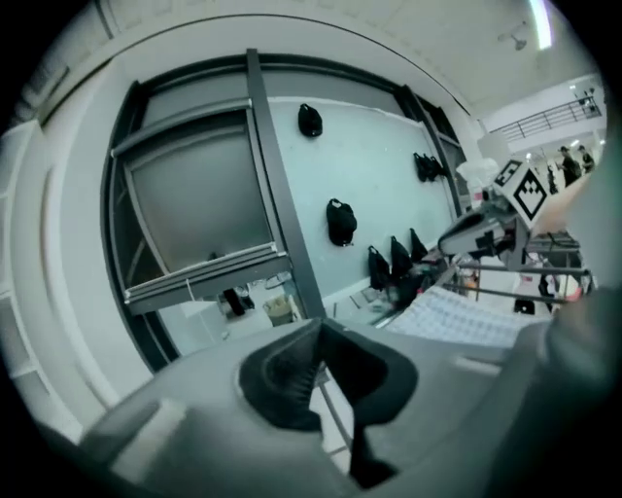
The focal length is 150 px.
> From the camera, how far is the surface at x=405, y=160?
978 millimeters
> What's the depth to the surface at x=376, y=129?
894 millimeters
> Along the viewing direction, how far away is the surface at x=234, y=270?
529 millimeters
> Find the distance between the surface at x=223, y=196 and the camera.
664 millimeters
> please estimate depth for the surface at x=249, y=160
656 millimeters
